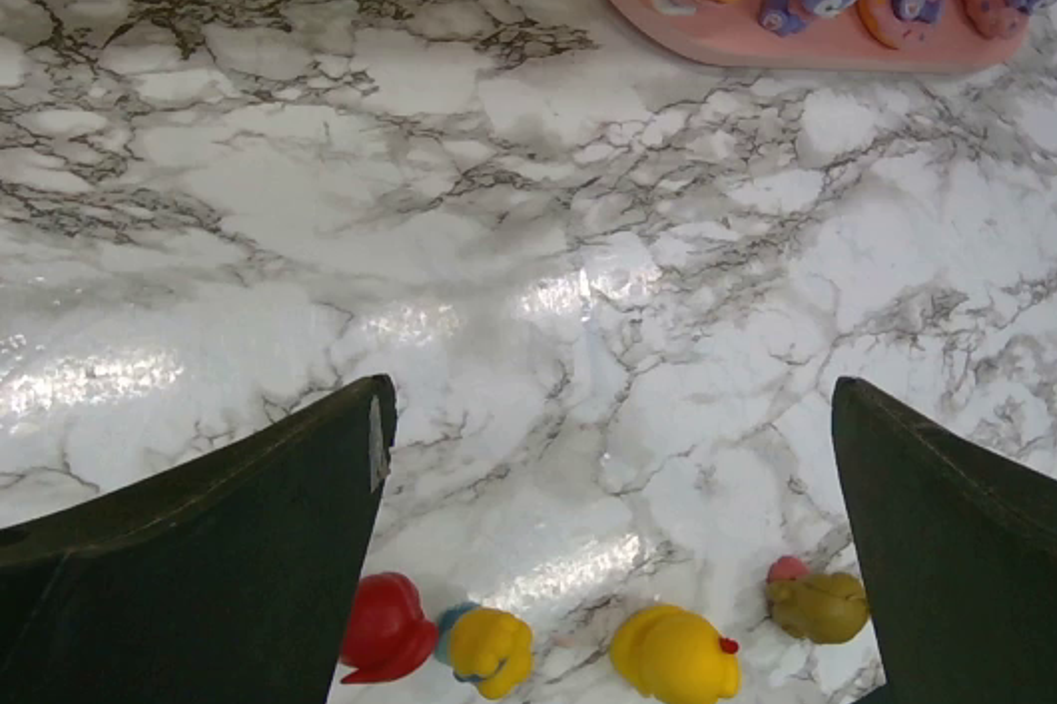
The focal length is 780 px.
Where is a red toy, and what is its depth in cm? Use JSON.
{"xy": [391, 637], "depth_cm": 27.0}
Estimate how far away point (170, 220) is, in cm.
29.9
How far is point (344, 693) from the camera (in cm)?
30.3
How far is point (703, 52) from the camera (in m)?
0.424
